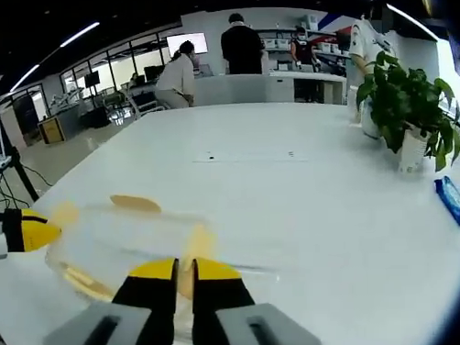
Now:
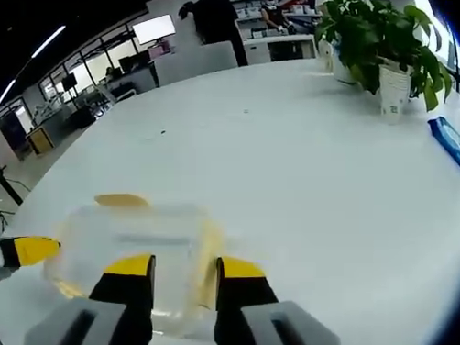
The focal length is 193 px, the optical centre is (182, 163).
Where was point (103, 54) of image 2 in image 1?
[128, 58]
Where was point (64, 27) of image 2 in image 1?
[98, 23]
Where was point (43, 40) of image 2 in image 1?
[75, 32]
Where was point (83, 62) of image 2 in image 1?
[108, 63]
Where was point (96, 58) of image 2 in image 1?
[121, 61]
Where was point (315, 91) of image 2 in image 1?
[345, 141]
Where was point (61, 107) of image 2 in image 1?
[79, 103]
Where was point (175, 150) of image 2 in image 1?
[227, 179]
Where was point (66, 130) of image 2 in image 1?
[80, 126]
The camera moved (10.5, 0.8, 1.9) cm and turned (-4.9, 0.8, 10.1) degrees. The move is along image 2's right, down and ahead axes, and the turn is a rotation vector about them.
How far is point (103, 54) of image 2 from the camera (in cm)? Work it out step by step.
Same point in image 1: (128, 58)
Lens distortion: too large to triangulate
Depth by eye ≈ 380.8 cm
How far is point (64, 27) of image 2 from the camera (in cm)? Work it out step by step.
Same point in image 1: (98, 23)
Lens distortion: too large to triangulate
Depth by eye ≈ 254.7 cm
